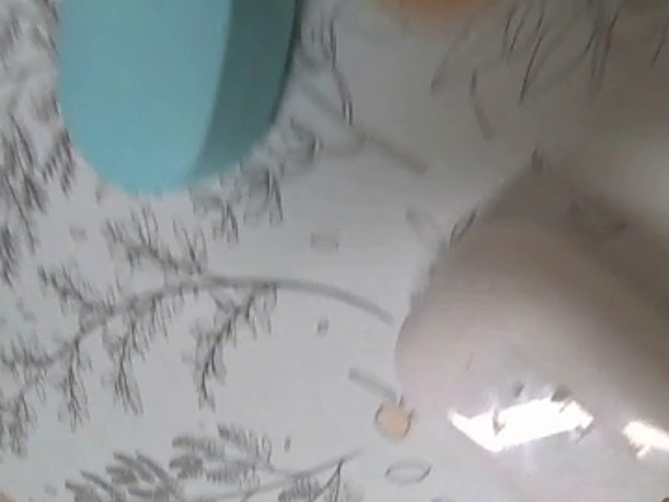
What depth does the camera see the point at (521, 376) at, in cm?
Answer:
Approximately 11.9 centimeters.
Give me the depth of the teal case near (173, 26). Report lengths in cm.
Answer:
It's about 13.0 centimeters away.
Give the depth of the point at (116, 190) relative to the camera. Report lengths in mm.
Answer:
Somewhere near 186 millimeters.
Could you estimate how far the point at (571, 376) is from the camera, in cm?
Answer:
That's 11.5 centimeters.
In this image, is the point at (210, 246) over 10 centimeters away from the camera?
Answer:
Yes
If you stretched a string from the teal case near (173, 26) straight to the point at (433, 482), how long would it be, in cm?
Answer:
Close to 10.5 centimeters.
